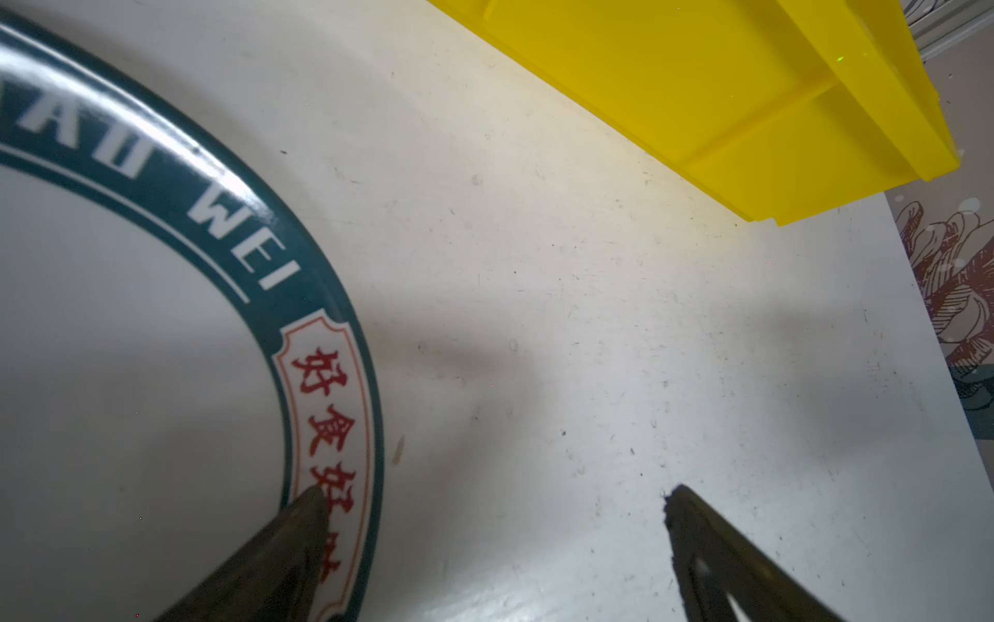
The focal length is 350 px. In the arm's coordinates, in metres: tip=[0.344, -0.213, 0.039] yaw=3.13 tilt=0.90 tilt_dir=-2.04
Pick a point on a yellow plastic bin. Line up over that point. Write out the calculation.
Yellow plastic bin: at (754, 107)
Going straight down, the gripper lands at: (450, 489)
Gap right in the image ≈ 0.137 m
Gap up in the image ≈ 0.164 m
Image right, in the arm's axes = (cos(yaw), sin(yaw)) = (cos(3.13), sin(3.13)) = (-1.000, 0.012)
Image up, in the arm's axes = (-sin(yaw), cos(yaw)) = (-0.012, -1.000)
Move = gap right × image right + gap up × image up = 0.137 × (-1.000, 0.012) + 0.164 × (-0.012, -1.000) = (-0.139, -0.162) m
Target = tip + move = (0.344, -0.213) + (-0.139, -0.162) = (0.205, -0.375) m
Length of the move = √((-0.139)² + (-0.162)²) = 0.213 m
Lined up before moving (within 0.02 m)? 0.213 ≥ 0.02, so no
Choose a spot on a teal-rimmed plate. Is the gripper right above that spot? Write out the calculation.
Teal-rimmed plate: at (107, 377)
Going straight down, the gripper lands at: (450, 489)
Gap right in the image ≈ -0.090 m
Gap up in the image ≈ 0.031 m
Image right, in the arm's axes = (cos(yaw), sin(yaw)) = (cos(3.13), sin(3.13)) = (-1.000, 0.012)
Image up, in the arm's axes = (-sin(yaw), cos(yaw)) = (-0.012, -1.000)
Move = gap right × image right + gap up × image up = -0.090 × (-1.000, 0.012) + 0.031 × (-0.012, -1.000) = (0.090, -0.032) m
Target = tip + move = (0.344, -0.213) + (0.090, -0.032) = (0.434, -0.245) m
Length of the move = √(0.090² + (-0.032)²) = 0.096 m
Lined up (within 0.02 m)? 0.096 ≥ 0.02, so no
